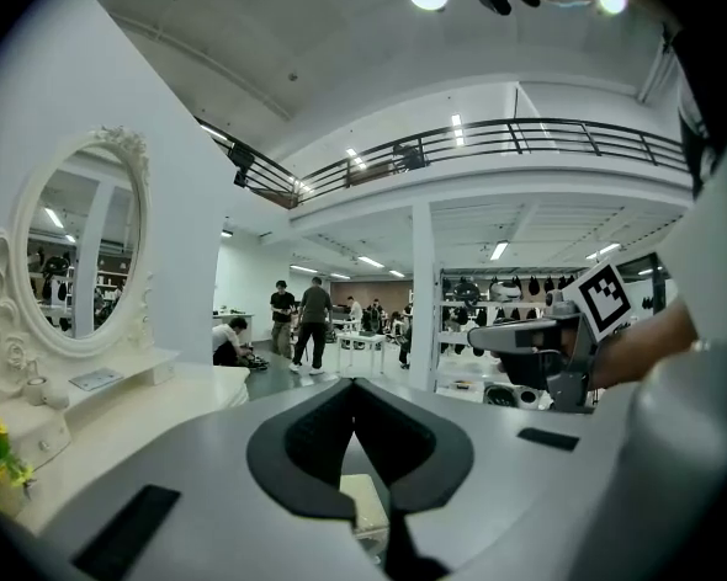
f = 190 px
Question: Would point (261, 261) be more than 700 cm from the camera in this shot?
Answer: no

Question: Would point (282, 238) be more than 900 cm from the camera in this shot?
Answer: no

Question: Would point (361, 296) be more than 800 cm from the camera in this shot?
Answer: no

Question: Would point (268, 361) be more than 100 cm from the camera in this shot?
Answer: yes

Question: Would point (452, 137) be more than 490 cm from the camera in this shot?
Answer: no

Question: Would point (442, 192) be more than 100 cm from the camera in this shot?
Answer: yes

